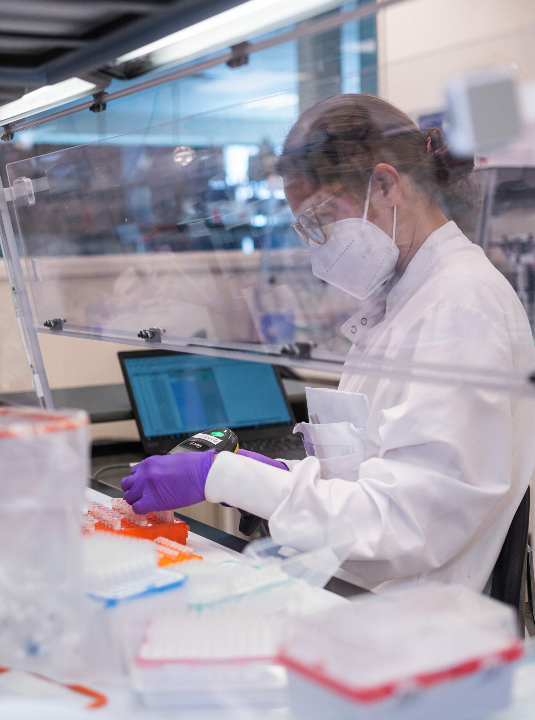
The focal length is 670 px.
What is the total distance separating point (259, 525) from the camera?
4.51 feet

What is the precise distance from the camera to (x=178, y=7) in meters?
1.02

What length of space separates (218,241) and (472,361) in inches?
31.2

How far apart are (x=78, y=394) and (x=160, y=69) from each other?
1.57 meters

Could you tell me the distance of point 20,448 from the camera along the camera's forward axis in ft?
2.35

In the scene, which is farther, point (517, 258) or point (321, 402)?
point (321, 402)

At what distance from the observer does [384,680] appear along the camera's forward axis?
55 centimetres

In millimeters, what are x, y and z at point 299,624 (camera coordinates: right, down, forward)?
(32, 266, 669)

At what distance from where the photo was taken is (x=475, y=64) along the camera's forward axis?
970 mm

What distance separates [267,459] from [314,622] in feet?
2.90

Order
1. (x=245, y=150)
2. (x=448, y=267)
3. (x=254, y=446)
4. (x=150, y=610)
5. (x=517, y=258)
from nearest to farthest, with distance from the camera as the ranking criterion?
(x=150, y=610), (x=517, y=258), (x=448, y=267), (x=245, y=150), (x=254, y=446)

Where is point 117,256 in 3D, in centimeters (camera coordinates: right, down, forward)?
(-38, -26, 168)

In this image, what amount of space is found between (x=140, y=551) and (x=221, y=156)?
105 cm

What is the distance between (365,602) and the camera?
717 millimetres

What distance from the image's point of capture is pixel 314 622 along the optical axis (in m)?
0.65

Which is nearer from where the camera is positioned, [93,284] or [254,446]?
[93,284]

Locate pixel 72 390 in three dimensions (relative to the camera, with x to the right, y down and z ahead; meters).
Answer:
(-0.77, 0.12, 2.62)

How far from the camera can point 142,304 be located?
161 cm

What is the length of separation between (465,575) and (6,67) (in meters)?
1.35

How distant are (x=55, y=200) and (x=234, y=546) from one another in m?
0.96

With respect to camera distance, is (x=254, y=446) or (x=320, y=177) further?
(x=254, y=446)

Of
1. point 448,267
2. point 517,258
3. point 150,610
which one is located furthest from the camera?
point 448,267

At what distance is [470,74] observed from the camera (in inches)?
38.6
